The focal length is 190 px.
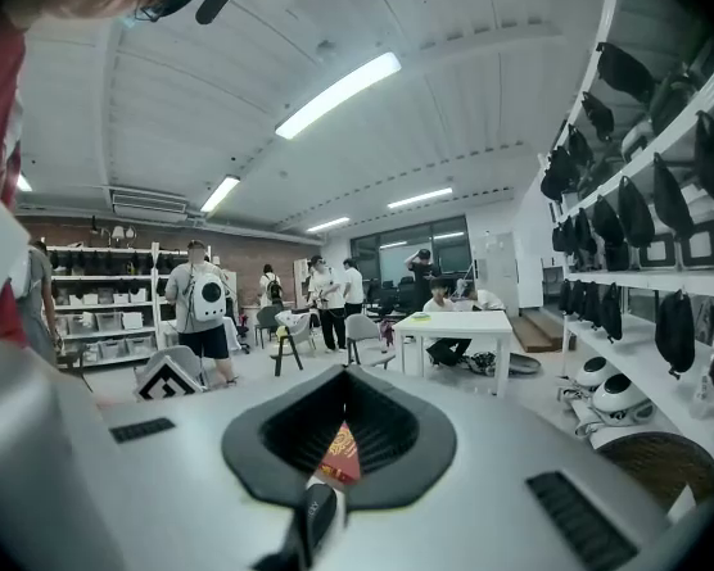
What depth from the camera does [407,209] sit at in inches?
179.70

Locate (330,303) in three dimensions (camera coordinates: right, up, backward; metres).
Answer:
(-0.409, -0.283, -2.989)

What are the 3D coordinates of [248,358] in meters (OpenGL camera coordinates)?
(-1.782, -1.241, -2.858)

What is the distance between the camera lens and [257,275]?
14.796ft

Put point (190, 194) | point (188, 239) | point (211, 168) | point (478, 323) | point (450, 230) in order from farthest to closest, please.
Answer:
point (450, 230)
point (188, 239)
point (190, 194)
point (211, 168)
point (478, 323)

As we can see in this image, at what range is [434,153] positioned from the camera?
94.41 inches

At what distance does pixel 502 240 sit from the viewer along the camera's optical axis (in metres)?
3.49

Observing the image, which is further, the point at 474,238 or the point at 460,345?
the point at 474,238

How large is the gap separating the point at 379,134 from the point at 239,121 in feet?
5.37

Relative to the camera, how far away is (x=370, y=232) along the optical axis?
195.36 inches

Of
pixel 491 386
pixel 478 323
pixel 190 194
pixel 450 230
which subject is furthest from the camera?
pixel 450 230

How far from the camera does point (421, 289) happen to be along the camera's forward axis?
3.16m

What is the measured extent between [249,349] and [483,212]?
5.78m

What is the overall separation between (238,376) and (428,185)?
4478mm

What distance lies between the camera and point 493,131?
1803 millimetres

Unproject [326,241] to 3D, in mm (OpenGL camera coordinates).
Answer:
(-870, 1261, -5429)

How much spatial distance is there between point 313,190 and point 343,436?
12.152ft

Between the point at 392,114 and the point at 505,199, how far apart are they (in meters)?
3.55

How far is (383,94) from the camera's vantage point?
1.38 meters

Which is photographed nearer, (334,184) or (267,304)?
(334,184)

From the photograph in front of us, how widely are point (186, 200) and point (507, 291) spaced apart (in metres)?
6.53

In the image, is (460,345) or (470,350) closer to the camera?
(460,345)

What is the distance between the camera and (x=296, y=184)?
298.8 cm
